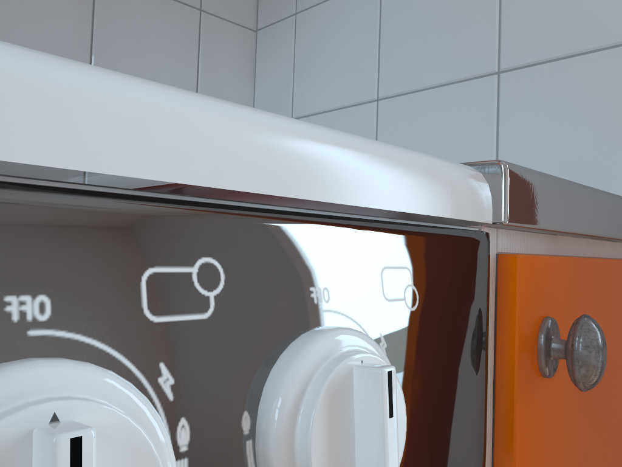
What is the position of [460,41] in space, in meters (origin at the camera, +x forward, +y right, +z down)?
(0.70, 0.22, -0.24)

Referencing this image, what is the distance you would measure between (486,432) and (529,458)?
2.0 inches

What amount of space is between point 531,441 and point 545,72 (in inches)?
18.4

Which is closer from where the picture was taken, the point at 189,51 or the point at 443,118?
the point at 443,118

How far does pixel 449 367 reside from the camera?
0.22 metres

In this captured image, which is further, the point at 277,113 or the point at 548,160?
the point at 277,113

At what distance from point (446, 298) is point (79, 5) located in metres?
0.77

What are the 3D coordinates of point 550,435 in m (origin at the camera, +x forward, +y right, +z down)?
(0.31, 0.15, 0.12)

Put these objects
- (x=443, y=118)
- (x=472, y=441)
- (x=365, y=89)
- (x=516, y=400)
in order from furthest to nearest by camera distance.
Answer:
(x=365, y=89) > (x=443, y=118) > (x=516, y=400) > (x=472, y=441)

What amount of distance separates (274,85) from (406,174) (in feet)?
2.62

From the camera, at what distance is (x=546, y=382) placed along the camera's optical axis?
0.30m

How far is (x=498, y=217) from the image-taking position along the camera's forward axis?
0.90 feet

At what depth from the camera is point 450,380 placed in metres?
0.22

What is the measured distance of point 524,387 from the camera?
11.1 inches

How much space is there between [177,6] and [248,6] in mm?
159

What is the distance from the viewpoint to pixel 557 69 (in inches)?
23.9

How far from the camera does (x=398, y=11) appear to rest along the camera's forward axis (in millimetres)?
776

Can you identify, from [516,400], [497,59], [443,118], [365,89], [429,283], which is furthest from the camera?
[365,89]

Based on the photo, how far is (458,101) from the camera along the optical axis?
70cm

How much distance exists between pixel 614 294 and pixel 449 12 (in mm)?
469

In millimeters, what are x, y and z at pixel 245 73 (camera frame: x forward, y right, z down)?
(1006, -92, -287)

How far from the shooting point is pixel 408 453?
195 millimetres
